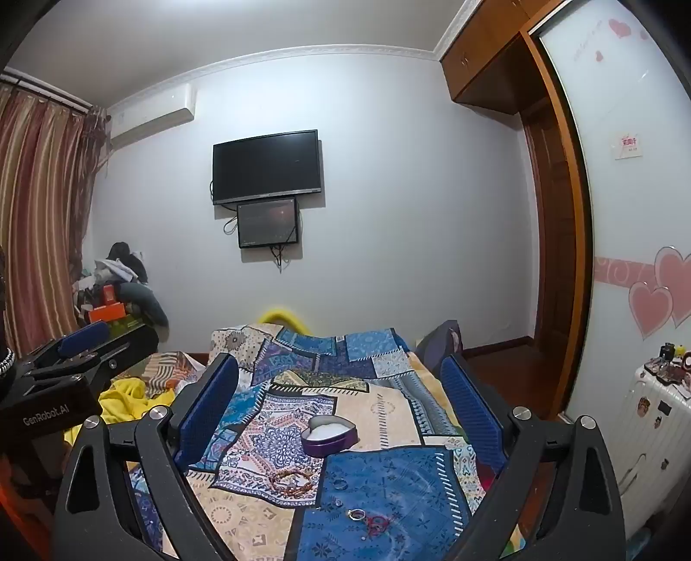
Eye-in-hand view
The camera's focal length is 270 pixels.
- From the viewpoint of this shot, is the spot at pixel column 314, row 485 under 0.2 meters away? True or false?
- False.
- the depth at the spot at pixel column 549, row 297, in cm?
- About 160.6 centimeters.
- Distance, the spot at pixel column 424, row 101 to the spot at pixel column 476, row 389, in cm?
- About 217.3 centimeters.
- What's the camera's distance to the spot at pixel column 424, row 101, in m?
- About 1.593 meters.
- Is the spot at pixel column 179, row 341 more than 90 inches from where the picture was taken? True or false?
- False.
